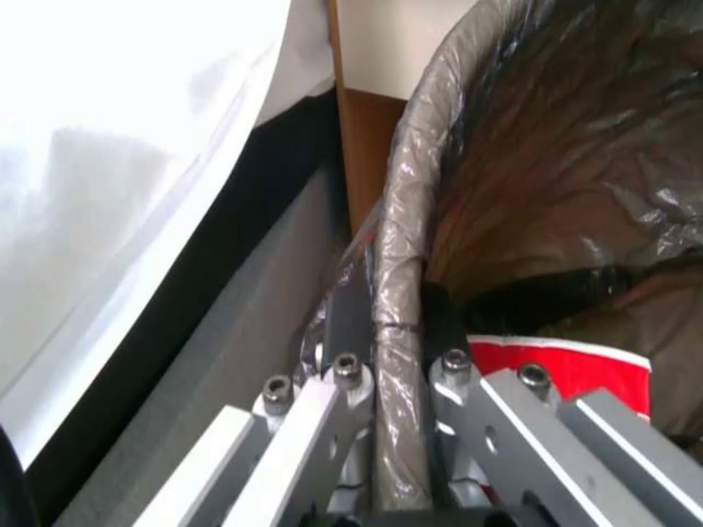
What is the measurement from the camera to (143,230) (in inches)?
10.12

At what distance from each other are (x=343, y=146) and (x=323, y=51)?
0.125m

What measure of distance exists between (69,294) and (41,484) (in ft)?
0.447

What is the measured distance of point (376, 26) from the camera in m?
0.454

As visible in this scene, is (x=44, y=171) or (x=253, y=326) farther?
(x=253, y=326)

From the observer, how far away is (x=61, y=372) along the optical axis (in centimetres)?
23.8

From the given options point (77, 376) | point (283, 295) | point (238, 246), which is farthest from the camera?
point (283, 295)

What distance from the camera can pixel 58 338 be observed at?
9.05 inches

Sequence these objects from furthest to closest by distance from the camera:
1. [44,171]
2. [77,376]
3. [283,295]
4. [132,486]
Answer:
[283,295]
[132,486]
[77,376]
[44,171]

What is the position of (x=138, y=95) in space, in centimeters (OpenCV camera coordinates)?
(-13.9, -8.5, 23.5)

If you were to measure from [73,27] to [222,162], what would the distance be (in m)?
0.107

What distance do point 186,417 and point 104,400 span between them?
0.090 m

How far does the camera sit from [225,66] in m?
0.269

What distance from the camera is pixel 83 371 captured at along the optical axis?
0.250m

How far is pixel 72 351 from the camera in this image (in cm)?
24.0

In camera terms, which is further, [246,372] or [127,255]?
[246,372]

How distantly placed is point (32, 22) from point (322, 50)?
1.146ft

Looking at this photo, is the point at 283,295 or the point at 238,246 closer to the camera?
the point at 238,246

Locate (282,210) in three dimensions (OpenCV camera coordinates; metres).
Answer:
(-0.095, -0.062, 0.520)

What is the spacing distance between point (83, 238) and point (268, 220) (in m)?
0.271

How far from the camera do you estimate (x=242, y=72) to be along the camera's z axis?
0.279 m

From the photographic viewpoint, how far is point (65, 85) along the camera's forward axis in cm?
21.0

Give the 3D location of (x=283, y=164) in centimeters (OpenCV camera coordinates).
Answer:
(-8.8, -10.6, 49.2)
